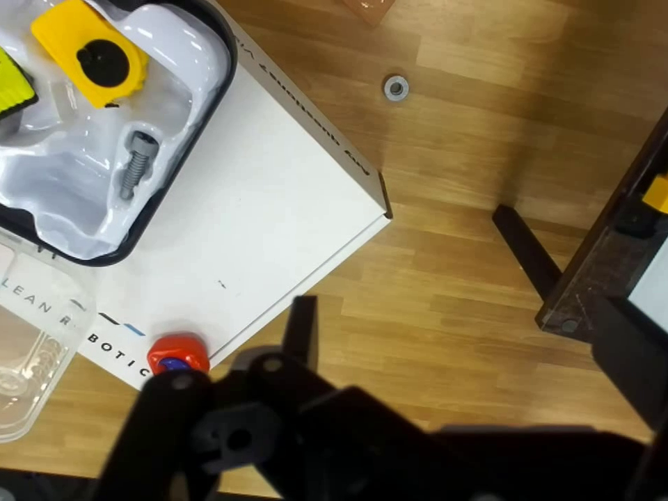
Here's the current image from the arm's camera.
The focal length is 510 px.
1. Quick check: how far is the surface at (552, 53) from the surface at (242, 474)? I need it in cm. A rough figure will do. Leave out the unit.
74
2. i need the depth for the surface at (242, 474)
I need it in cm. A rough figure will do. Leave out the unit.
82
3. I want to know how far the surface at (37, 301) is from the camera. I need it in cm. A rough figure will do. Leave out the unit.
52
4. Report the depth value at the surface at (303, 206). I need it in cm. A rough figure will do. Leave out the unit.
46
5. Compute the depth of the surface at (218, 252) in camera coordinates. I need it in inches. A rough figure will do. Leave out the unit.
19
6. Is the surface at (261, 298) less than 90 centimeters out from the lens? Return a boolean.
True
